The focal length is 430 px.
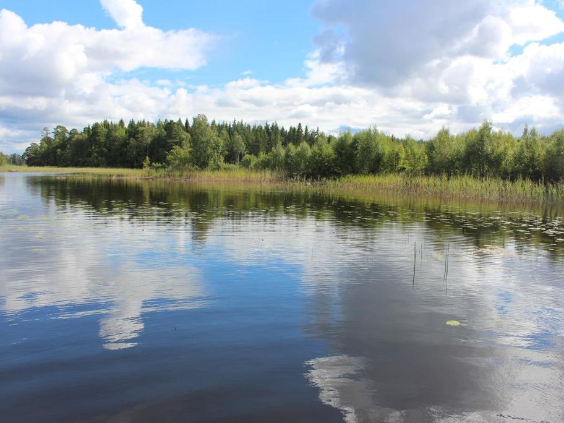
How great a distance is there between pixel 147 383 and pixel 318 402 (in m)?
2.15

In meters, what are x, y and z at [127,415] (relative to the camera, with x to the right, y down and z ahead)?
(-1.69, 2.23, 4.74)

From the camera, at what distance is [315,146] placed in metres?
73.8

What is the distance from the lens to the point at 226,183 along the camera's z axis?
208 feet

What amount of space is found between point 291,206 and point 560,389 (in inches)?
958

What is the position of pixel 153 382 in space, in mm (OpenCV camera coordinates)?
(-1608, 2145, 5436)

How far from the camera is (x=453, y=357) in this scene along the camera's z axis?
628 cm

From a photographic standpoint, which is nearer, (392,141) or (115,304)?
(115,304)

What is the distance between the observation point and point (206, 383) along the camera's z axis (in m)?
5.44

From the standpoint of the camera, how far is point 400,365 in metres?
5.97

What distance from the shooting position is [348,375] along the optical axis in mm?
5703

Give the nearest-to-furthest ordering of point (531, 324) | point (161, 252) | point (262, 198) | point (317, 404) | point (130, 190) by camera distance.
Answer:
point (317, 404) → point (531, 324) → point (161, 252) → point (262, 198) → point (130, 190)

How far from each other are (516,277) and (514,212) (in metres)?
19.2

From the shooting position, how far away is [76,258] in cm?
1214

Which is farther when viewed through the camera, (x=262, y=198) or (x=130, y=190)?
(x=130, y=190)

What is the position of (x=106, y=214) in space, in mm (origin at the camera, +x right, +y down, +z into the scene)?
(-8983, 172, 22197)

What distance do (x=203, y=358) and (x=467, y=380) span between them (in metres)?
3.60

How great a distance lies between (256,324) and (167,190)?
1588 inches

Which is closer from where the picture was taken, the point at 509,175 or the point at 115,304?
the point at 115,304

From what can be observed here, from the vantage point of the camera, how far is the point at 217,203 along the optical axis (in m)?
30.4

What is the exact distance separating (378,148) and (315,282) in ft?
181

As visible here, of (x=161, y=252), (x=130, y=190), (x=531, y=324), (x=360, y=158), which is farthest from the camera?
(x=360, y=158)

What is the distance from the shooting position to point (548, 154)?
42907 mm
